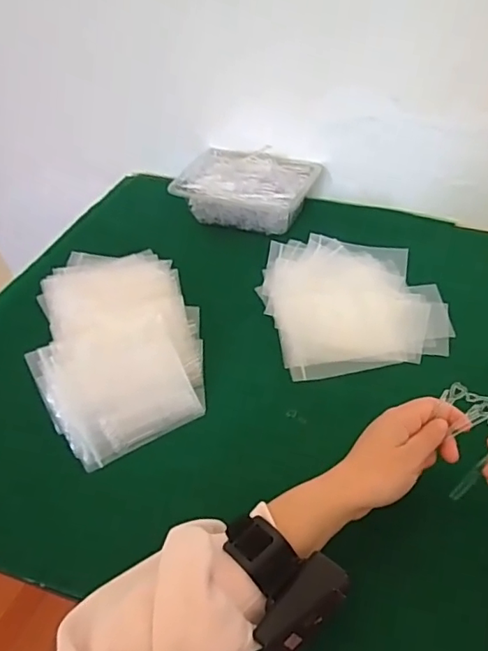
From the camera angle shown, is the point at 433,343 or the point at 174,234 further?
the point at 174,234

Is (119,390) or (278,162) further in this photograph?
(278,162)

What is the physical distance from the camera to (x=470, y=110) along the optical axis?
2.198 ft

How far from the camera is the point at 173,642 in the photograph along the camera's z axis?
0.310 metres

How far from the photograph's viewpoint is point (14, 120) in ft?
3.140

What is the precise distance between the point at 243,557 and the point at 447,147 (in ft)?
1.850

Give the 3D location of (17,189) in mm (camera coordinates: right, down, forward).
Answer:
(-369, -212, 1011)

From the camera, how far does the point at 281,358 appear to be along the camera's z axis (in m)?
0.574

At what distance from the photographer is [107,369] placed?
1.753 feet

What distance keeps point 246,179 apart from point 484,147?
295 millimetres

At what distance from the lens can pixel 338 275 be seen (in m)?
0.627

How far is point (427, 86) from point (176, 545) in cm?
58.4

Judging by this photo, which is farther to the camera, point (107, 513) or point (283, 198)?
point (283, 198)

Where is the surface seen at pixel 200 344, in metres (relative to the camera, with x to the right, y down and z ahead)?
(-0.045, 0.024, 0.589)

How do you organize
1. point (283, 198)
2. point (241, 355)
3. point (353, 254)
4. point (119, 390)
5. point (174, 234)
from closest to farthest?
point (119, 390) < point (241, 355) < point (353, 254) < point (283, 198) < point (174, 234)

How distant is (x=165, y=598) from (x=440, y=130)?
612mm

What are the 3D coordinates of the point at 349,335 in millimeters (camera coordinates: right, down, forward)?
(113, 13, 582)

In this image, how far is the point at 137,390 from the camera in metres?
0.531

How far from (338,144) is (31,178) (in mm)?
518

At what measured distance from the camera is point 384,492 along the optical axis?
38.1 cm

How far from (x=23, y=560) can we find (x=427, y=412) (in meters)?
0.390

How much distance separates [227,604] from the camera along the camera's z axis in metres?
0.325

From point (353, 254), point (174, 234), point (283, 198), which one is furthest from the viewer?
point (174, 234)
